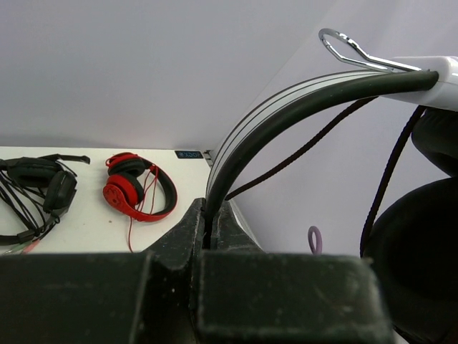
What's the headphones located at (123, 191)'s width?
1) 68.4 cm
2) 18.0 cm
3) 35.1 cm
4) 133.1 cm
2
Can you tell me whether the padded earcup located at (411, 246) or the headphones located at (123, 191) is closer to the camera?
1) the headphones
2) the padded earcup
2
